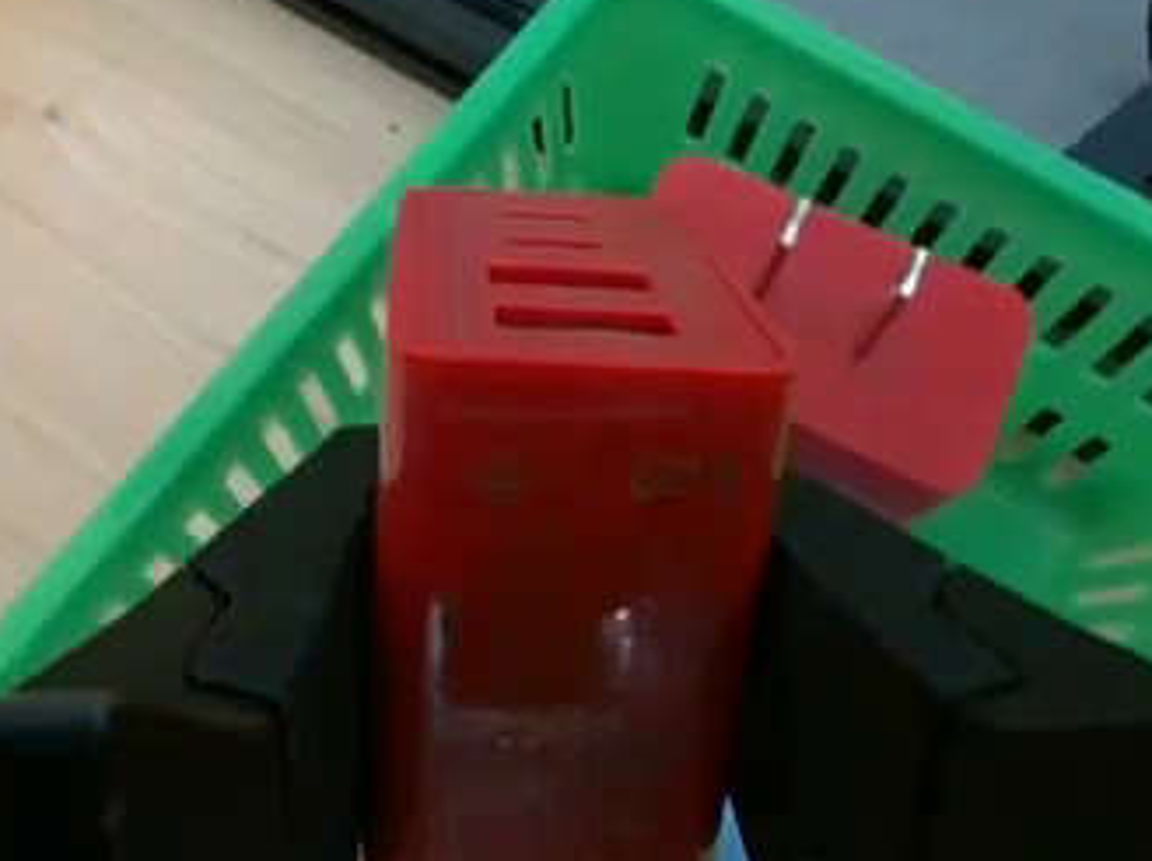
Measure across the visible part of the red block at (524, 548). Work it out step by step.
Physical size ≈ 2.6 cm
Edge pixels: (380, 541), (762, 561)
Apparent size = √((762 - 380)² + (561 - 541)²) = 383 px
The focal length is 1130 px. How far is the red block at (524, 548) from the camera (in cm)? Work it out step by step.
Depth = focal length × physical size / apparent size = 1130 × 2.6 / 383 = 7.7 cm
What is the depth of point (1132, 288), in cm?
13.0
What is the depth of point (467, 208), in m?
0.099
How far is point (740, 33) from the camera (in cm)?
14.3
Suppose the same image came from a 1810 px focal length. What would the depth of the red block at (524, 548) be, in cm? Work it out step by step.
Depth = focal length × physical size / apparent size = 1810 × 2.6 / 383 = 12.3 cm
